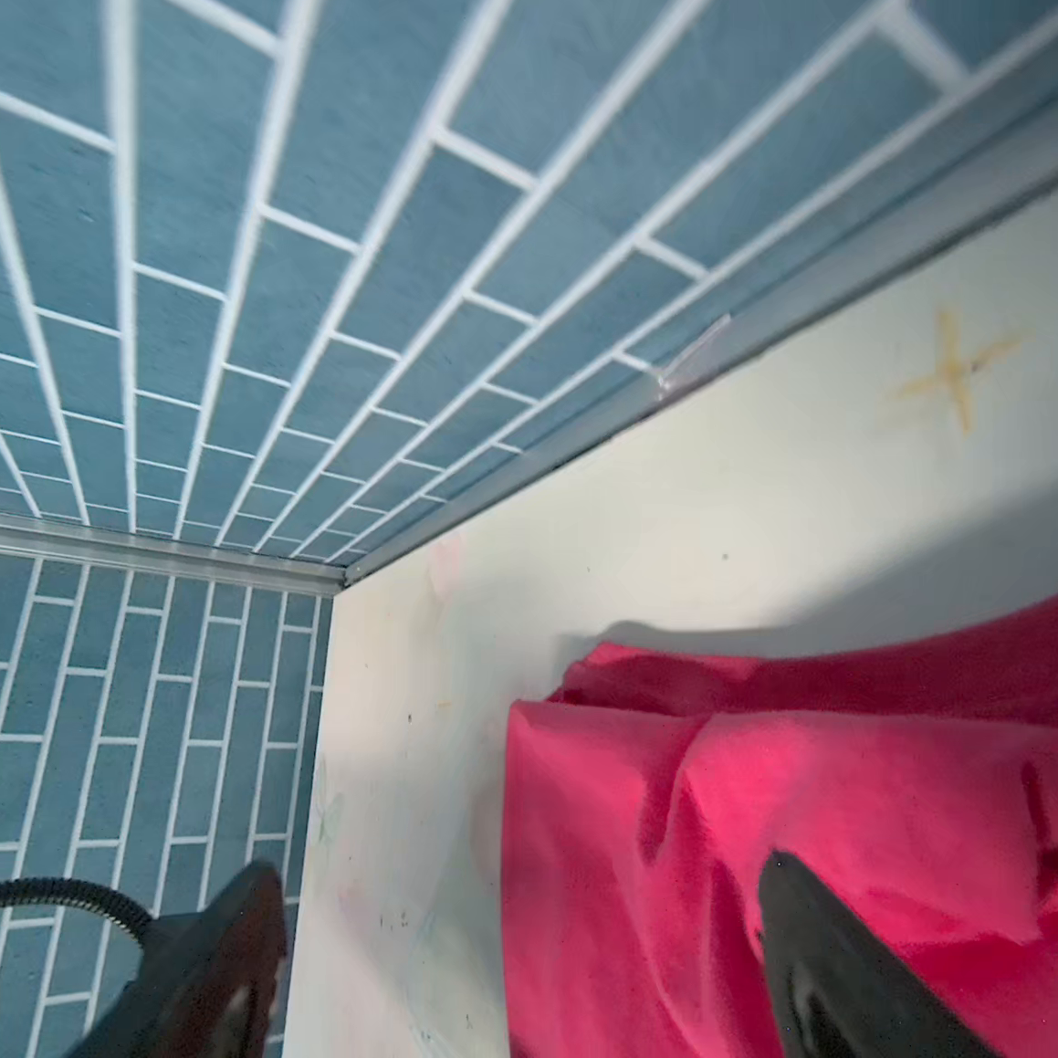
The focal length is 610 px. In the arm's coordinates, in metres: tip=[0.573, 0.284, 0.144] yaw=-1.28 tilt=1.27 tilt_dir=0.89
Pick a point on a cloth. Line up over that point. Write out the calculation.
Cloth: pixel (1046, 786)
Going straight down, the gripper lands at: (832, 872)
Gap right in the image ≈ 0.041 m
Gap up in the image ≈ 0.013 m
Image right, in the arm's axes = (cos(yaw), sin(yaw)) = (cos(-1.28), sin(-1.28)) = (0.287, -0.958)
Image up, in the arm's axes = (-sin(yaw), cos(yaw)) = (0.958, 0.287)
Move = gap right × image right + gap up × image up = 0.041 × (0.287, -0.958) + 0.013 × (0.958, 0.287) = (0.024, -0.036) m
New position = tip + move = (0.573, 0.284) + (0.024, -0.036) = (0.597, 0.248) m
Distance to move = √(0.024² + (-0.036)²) = 0.043 m
Lined up before moving (within 0.02 m)? 0.043 ≥ 0.02, so no
